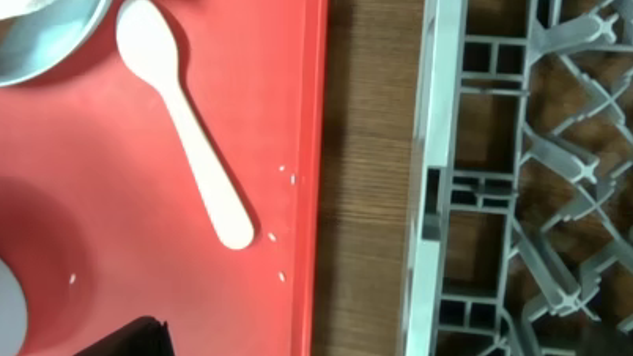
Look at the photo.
What distance is the blue plate @ (x=21, y=49) from the camera at? Reply in plain English. The depth of the blue plate @ (x=21, y=49) is 31.6 centimetres.
What is the true 3D distance from pixel (x=32, y=114) to the blue plate @ (x=21, y=49)? Reply in plain English. The direct distance between pixel (x=32, y=114) and the blue plate @ (x=21, y=49) works out to 4.1 centimetres.
what is distance of pixel (x=259, y=243) to the camera
Reply in plain English. Pixel (x=259, y=243) is at a depth of 31.9 centimetres.
whats closer to the camera pixel (x=52, y=46) or pixel (x=525, y=252)
Reply in plain English. Of pixel (x=52, y=46) and pixel (x=525, y=252), the shallower in depth is pixel (x=525, y=252).
Tell which is farther away: pixel (x=413, y=100) or pixel (x=32, y=114). Reply in plain English. Of pixel (x=413, y=100) and pixel (x=32, y=114), the camera is farther from pixel (x=32, y=114).
How far does pixel (x=43, y=312) lie from the point of view of this shot? Reply in plain English. Relative to the camera, pixel (x=43, y=312) sits at a depth of 36.3 centimetres.
